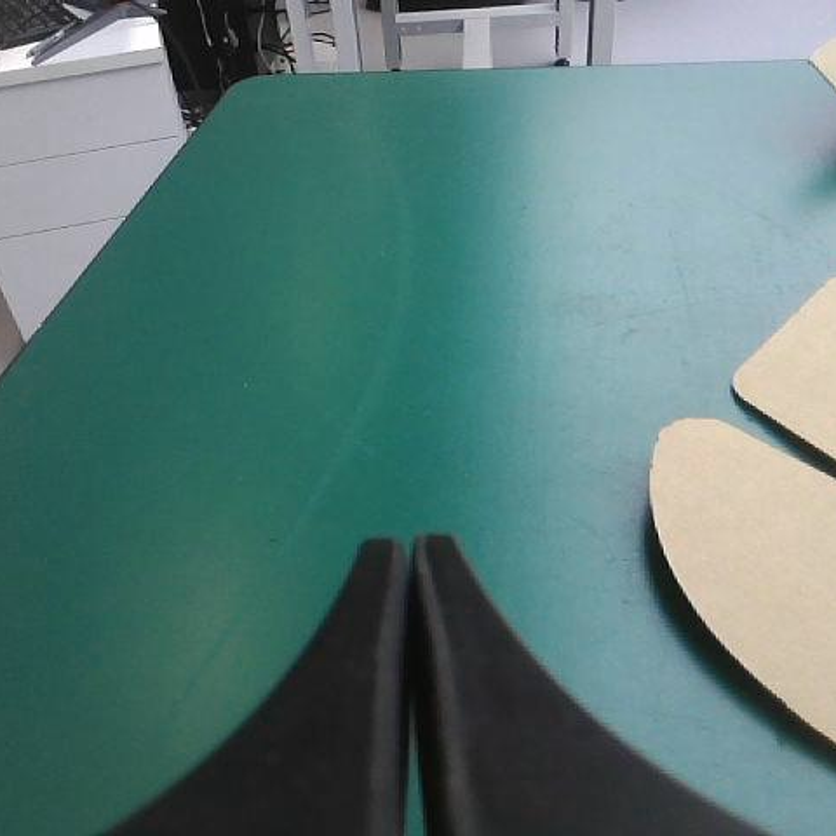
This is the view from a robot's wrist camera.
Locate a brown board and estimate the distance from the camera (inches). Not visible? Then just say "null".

[828, 575], 12.2in

